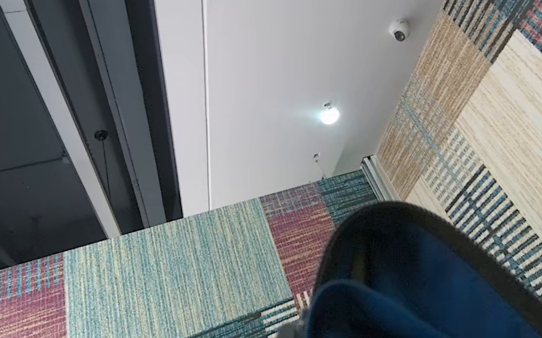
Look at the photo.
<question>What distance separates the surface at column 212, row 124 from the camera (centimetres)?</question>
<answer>Depth: 252.0 centimetres.</answer>
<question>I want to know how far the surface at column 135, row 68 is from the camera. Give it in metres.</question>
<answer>Roughly 2.575 metres.</answer>
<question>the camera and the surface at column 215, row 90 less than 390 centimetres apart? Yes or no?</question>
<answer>yes</answer>
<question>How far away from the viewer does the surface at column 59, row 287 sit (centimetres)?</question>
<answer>Maybe 80.5 centimetres.</answer>
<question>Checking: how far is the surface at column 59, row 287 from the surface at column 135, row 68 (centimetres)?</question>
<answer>199.6 centimetres</answer>
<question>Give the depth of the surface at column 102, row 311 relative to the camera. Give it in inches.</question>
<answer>I'd say 31.1 inches.</answer>
